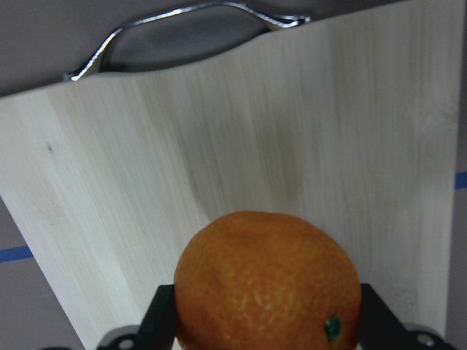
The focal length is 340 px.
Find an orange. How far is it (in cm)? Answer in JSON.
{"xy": [263, 281], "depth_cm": 11.0}
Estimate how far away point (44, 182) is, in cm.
18.7
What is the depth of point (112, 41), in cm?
15.9
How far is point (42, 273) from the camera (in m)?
0.229
